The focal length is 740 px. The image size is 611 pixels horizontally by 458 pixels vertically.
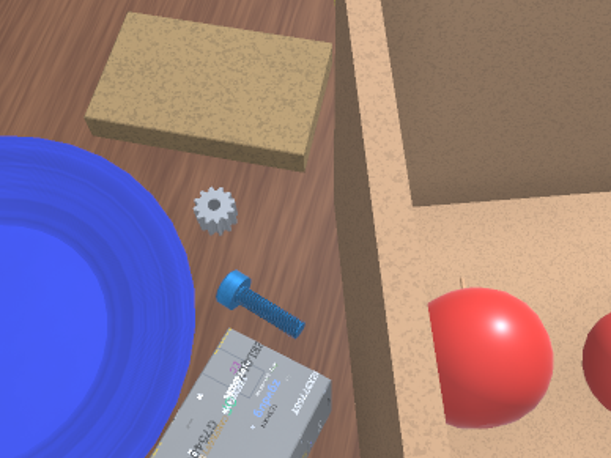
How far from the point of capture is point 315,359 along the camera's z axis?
17.45 inches

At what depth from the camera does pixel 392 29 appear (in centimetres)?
33.2

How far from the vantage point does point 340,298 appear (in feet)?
1.511

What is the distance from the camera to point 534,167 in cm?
45.0

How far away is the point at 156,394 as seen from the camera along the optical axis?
41.8 centimetres

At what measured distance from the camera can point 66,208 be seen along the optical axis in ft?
1.587

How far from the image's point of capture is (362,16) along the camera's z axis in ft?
0.903

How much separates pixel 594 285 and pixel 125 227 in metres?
0.295

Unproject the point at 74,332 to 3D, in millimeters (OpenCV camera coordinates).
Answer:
(-140, 63, 451)

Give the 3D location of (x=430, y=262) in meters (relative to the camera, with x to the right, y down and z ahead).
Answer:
(0.079, 0.021, 0.467)

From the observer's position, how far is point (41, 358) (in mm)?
445

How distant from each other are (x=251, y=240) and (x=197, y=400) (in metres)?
0.142
